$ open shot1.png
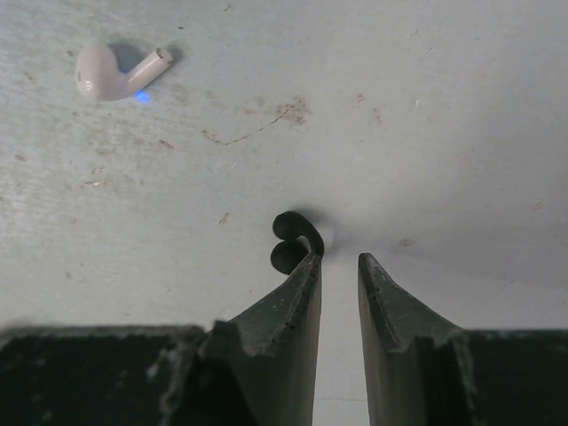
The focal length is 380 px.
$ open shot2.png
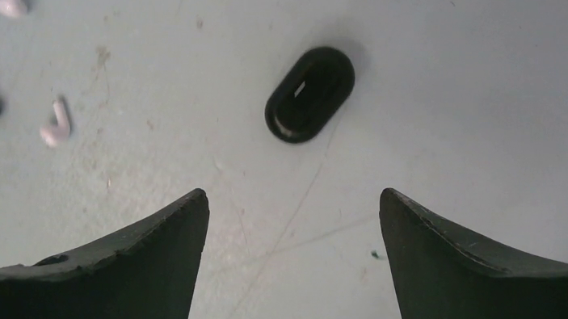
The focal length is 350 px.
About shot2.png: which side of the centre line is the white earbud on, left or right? Left
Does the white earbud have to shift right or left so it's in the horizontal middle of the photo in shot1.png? Right
